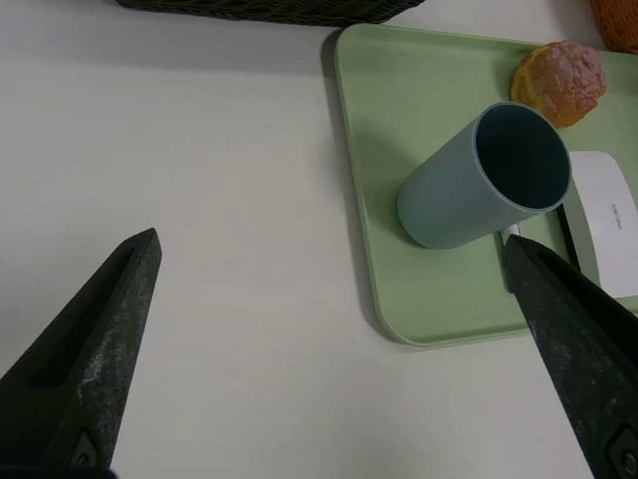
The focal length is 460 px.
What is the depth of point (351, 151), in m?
0.354
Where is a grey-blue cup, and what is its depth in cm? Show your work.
Location: (477, 183)
Edge pixels: (462, 130), (500, 229)
Apparent size = √((500 − 462)² + (229 − 130)²) = 106 px
True size ≈ 6.7 cm
Depth = focal length × true size / apparent size = 460 × 6.7 / 106 = 29.1 cm
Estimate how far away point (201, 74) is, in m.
0.345
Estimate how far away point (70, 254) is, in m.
0.287
